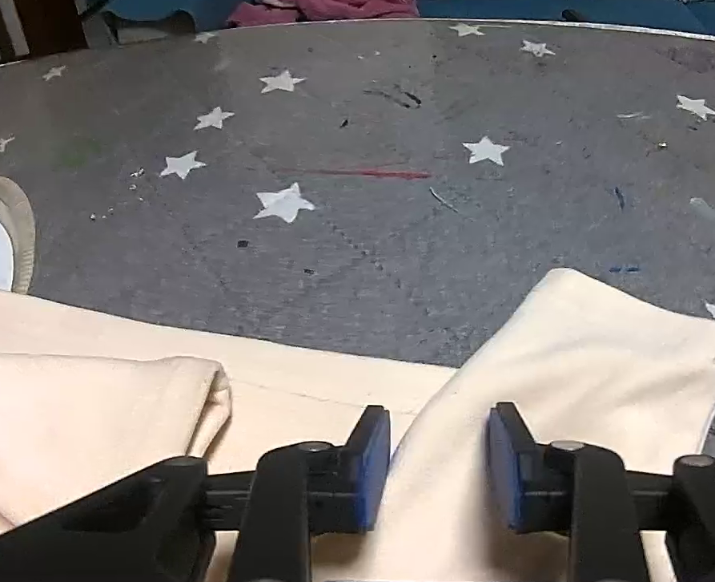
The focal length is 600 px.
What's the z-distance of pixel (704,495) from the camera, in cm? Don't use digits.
Seven centimetres.

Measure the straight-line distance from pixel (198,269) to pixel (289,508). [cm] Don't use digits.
Eighteen centimetres.

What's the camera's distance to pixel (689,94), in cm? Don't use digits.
Thirty centimetres.

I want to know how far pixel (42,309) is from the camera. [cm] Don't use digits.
Twenty-two centimetres.

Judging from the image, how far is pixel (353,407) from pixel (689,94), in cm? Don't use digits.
Twenty-eight centimetres.

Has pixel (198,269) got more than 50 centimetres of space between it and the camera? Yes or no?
No.

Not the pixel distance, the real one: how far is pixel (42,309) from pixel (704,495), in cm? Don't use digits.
Twenty-four centimetres.

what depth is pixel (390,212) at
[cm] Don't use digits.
Twenty-five centimetres.

